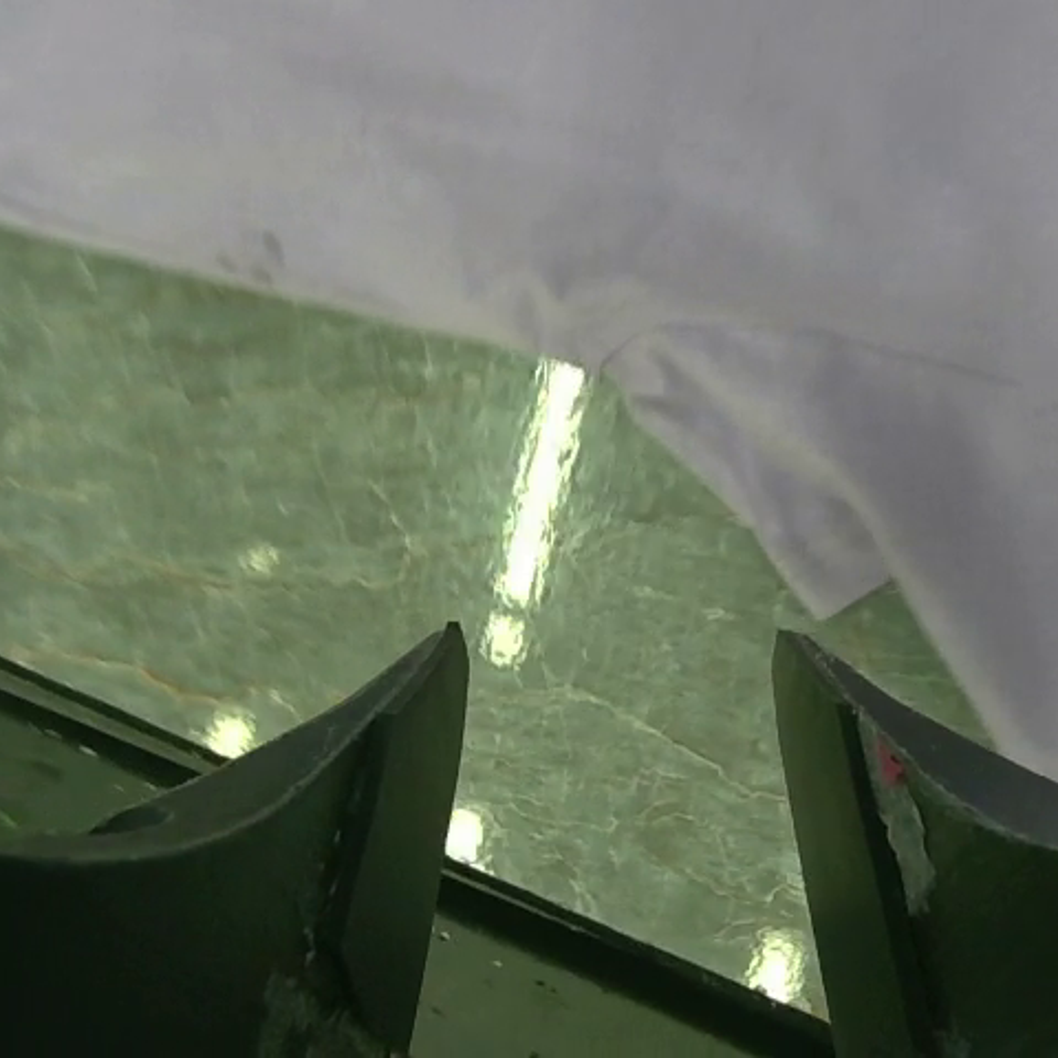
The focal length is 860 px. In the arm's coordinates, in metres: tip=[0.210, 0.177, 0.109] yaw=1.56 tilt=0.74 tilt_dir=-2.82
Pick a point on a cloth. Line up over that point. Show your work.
Cloth: at (966, 281)
Spot straight below the gripper: (721, 548)
Offset right in the picture ≈ 0.060 m
Offset up in the picture ≈ 0.069 m
Picture right, in the arm's axes = (cos(yaw), sin(yaw)) = (cos(1.56), sin(1.56)) = (0.011, 1.000)
Picture up, in the arm's axes = (-sin(yaw), cos(yaw)) = (-1.000, 0.011)
Move = offset right × picture right + offset up × picture up = 0.060 × (0.011, 1.000) + 0.069 × (-1.000, 0.011) = (-0.068, 0.061) m
New position = tip + move = (0.210, 0.177) + (-0.068, 0.061) = (0.142, 0.238) m
Length of the move = √((-0.068)² + 0.061²) = 0.091 m
Lined up already (within 0.02 m)? 0.091 ≥ 0.02, so no
